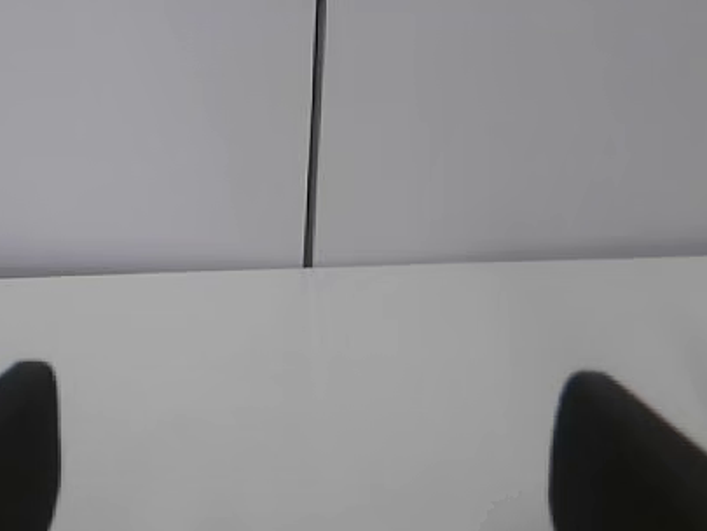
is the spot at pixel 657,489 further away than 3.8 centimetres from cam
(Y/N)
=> Y
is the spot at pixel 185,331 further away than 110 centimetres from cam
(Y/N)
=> N
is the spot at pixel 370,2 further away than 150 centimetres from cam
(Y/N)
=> N
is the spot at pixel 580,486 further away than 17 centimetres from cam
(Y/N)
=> N
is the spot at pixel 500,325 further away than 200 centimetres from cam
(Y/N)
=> N
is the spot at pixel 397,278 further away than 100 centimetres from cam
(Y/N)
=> N
